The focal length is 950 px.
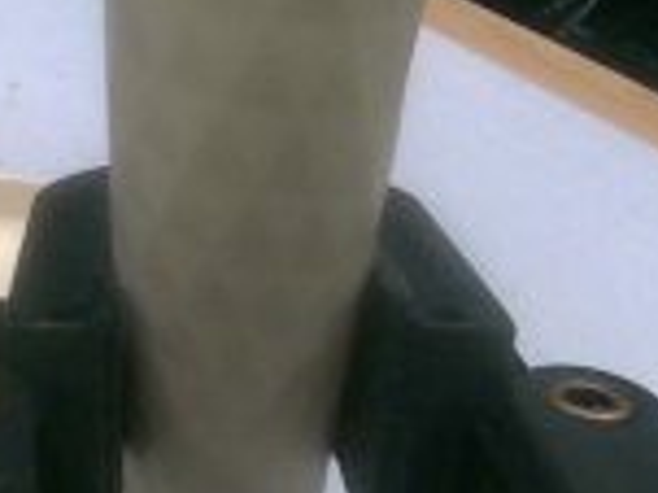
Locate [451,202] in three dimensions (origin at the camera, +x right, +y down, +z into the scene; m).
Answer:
(0.046, -0.018, 0.395)

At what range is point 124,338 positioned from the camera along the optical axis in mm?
89

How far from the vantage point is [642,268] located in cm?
38.9

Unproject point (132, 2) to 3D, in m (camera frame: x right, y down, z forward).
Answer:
(-0.015, -0.018, 0.068)

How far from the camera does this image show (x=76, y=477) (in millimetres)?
78

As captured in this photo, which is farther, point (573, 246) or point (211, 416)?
point (573, 246)

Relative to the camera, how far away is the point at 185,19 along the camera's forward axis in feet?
0.22

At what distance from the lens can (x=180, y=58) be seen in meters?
0.07

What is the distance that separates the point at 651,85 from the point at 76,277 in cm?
209.6

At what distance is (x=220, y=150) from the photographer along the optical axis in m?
0.07

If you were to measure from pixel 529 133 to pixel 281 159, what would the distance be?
0.40 metres

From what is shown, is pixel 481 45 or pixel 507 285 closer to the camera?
pixel 507 285

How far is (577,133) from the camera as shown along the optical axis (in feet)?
1.52

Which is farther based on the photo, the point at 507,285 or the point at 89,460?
the point at 507,285

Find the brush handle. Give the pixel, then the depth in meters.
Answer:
(267, 28), 0.066 meters

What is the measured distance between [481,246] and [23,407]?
319 mm

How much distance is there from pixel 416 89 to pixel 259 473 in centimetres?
38.5

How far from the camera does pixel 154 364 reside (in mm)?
87
